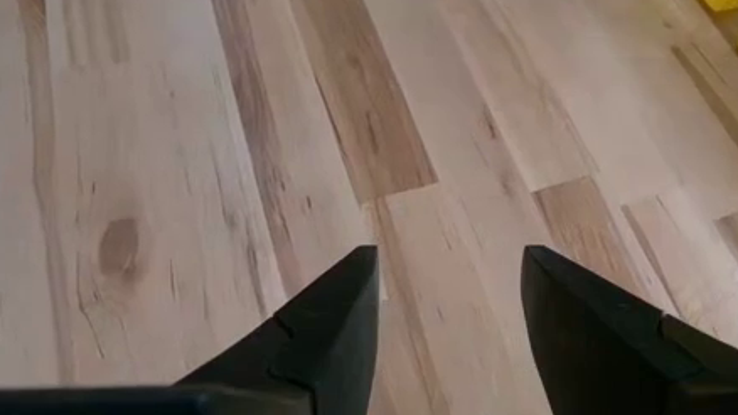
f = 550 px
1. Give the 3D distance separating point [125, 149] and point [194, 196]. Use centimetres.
approx 4.5 centimetres
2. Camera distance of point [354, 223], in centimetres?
26.9 centimetres from the camera.
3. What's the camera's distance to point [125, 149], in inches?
Point [125, 149] sits about 11.0 inches away.
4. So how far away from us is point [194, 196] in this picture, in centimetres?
I'd estimate 27.0 centimetres.
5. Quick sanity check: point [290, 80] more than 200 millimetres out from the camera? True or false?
True
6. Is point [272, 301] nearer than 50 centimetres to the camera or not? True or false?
True
